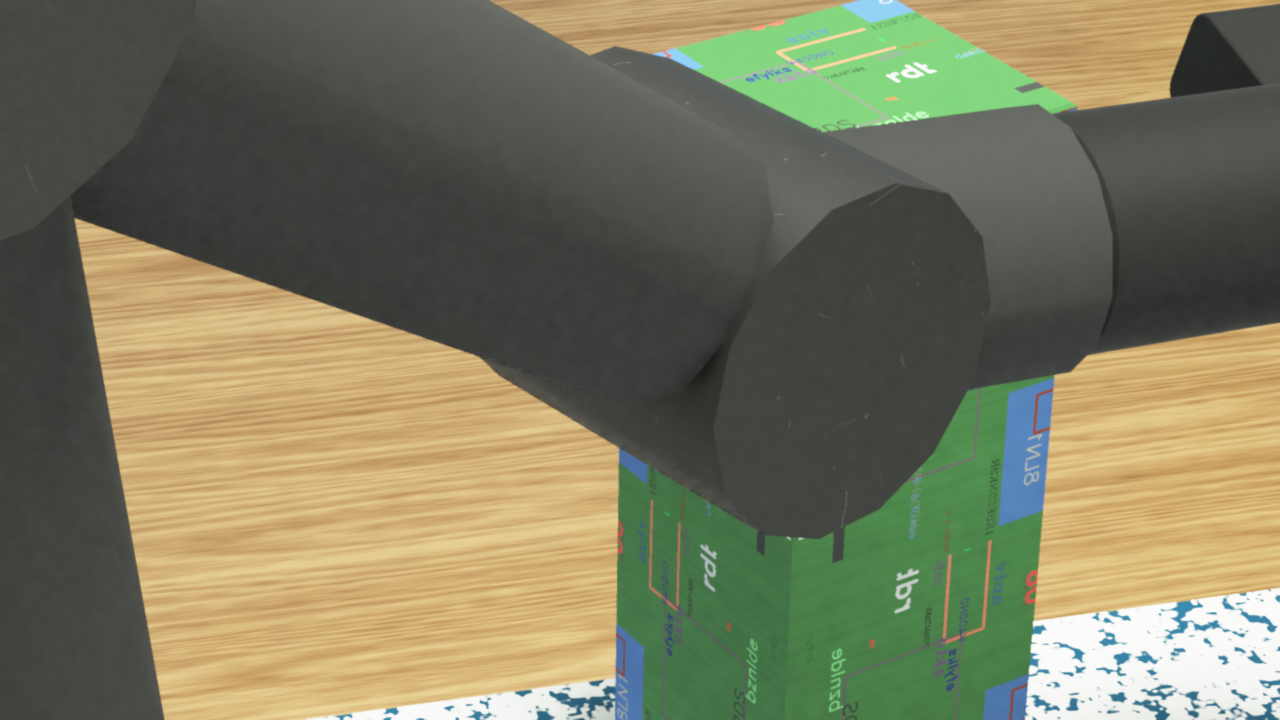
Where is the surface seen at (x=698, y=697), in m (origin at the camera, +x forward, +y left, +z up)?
(0.809, -0.013, -0.077)

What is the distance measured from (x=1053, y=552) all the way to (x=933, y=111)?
6.182 ft

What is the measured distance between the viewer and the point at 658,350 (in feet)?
1.939

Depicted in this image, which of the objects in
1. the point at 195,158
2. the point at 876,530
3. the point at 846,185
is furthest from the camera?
the point at 876,530

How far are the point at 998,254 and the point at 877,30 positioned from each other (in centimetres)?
14.2

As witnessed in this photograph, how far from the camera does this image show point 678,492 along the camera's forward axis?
0.792 metres

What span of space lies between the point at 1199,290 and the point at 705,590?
16.4 cm

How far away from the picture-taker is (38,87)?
0.395m

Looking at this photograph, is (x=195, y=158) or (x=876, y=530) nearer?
(x=195, y=158)

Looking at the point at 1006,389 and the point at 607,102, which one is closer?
the point at 607,102

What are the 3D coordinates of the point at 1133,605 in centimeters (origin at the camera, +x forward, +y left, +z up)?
(254.0, -35.5, -17.7)

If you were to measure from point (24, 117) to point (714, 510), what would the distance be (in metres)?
0.399

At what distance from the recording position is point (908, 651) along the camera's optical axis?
791mm

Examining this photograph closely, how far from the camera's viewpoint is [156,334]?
2863 mm

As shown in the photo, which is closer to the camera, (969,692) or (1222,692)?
(969,692)

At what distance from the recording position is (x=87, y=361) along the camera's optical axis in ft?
1.444

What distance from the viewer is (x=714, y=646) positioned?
31.35 inches

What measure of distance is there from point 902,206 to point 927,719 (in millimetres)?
216

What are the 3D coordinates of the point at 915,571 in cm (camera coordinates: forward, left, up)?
(78.1, -6.1, -4.7)

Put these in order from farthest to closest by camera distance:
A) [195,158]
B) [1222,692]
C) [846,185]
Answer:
1. [1222,692]
2. [846,185]
3. [195,158]

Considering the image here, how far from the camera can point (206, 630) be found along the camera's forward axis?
2.493m

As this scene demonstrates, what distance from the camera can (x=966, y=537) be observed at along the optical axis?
30.93 inches

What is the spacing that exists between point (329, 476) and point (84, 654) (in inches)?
87.95
